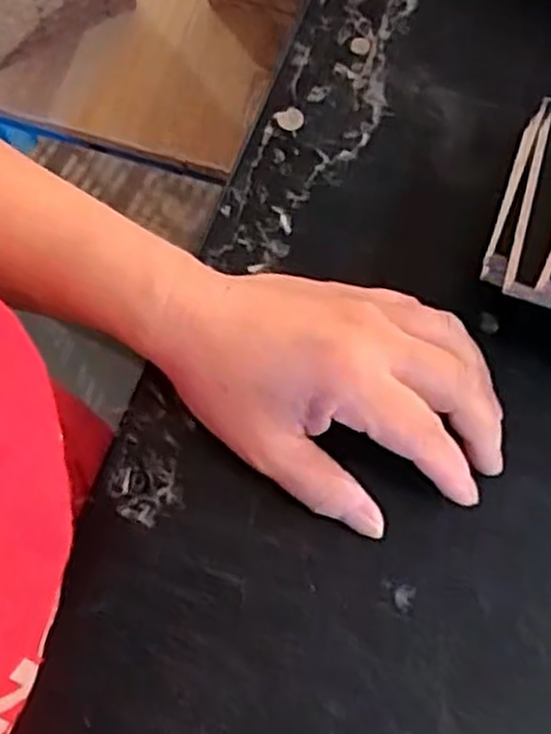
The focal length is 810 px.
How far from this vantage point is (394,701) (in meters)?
0.354

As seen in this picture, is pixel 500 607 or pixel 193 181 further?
pixel 193 181

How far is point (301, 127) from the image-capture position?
1.372 ft

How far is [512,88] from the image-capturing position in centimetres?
43.3

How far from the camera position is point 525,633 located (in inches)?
14.43

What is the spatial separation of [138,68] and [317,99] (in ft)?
1.162

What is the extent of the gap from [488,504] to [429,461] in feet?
0.168

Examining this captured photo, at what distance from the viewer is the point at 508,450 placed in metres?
0.384

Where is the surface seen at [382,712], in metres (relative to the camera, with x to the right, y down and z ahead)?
(0.040, 0.134, 0.352)

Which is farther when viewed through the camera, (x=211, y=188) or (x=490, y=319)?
(x=211, y=188)

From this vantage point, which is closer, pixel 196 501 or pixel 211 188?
pixel 196 501

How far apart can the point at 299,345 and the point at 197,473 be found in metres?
0.082

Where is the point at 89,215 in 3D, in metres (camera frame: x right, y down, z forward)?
(-0.084, -0.068, 0.353)

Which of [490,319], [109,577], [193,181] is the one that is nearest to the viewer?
[109,577]

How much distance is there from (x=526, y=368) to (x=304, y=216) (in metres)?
0.125

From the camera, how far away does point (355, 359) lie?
327 mm

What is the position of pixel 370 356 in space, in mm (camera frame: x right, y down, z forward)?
(37, -5, 332)

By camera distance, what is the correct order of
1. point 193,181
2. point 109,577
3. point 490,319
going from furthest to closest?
point 193,181, point 490,319, point 109,577

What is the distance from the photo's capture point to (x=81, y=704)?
0.340 meters

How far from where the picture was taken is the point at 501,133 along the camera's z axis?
0.426 meters

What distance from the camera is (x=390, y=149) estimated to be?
0.421 m

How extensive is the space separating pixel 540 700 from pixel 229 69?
1.803 feet

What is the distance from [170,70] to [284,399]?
48.5 centimetres
